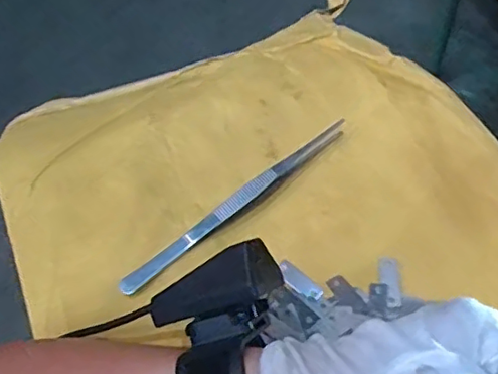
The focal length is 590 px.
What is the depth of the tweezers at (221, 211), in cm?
40.0
